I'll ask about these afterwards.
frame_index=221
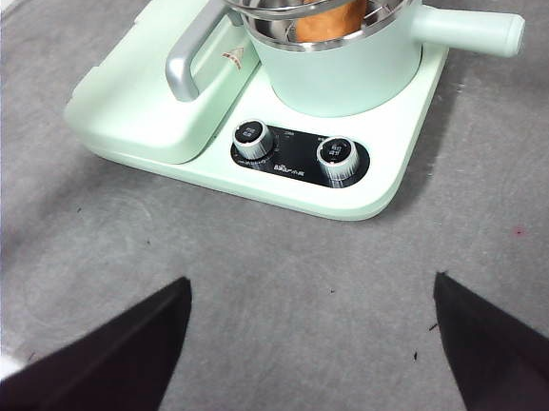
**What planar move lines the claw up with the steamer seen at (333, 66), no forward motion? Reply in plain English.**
Move 0.017 m to the right and 0.038 m up to align with the steamer seen at (333, 66).

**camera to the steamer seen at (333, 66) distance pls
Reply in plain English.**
Approximately 0.345 m.

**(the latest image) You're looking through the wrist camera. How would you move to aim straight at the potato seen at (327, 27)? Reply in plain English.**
Correction is 0.012 m to the right and 0.067 m up.

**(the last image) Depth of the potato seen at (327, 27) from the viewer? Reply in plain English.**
The depth is 0.352 m.

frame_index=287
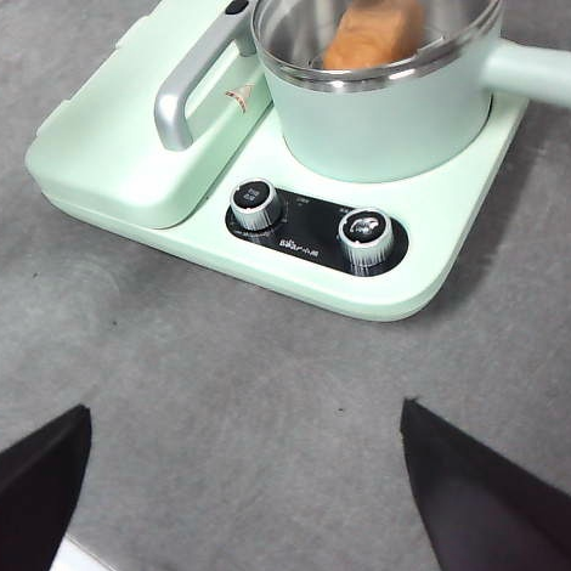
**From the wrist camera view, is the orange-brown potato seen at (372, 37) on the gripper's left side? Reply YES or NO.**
NO.

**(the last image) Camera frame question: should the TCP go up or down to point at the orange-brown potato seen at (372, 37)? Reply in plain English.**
Up, in the image.

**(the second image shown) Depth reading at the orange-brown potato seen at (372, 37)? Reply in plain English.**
Depth: 0.344 m.

